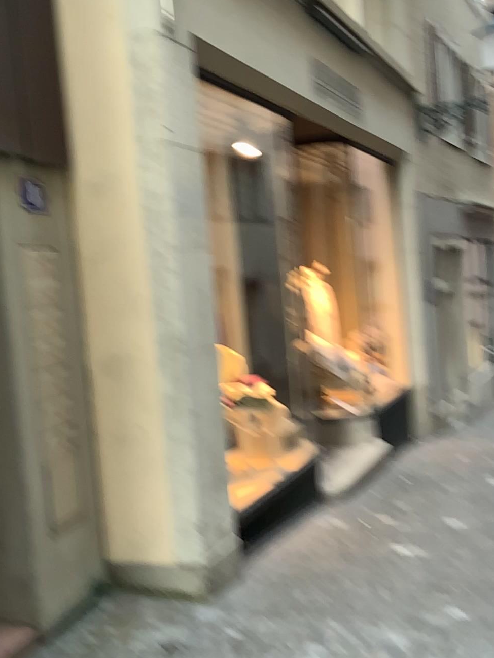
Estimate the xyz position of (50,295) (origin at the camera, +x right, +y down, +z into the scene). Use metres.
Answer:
(-0.95, -0.16, 3.93)

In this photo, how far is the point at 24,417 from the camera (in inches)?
144

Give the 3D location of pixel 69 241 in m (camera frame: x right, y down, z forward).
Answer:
(-0.90, -0.44, 4.14)

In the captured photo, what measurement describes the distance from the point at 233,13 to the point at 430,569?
335cm

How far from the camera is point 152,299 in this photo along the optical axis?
4.06 meters

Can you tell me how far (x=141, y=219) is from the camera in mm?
4035

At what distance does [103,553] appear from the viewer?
14.0ft

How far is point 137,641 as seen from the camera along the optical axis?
12.0ft

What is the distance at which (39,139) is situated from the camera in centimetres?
383

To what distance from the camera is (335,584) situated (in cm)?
434

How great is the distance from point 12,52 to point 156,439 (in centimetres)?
196

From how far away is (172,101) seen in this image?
403 centimetres

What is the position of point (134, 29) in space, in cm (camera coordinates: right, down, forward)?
(-55, -146, 397)

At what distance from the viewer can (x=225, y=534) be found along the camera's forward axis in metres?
4.28
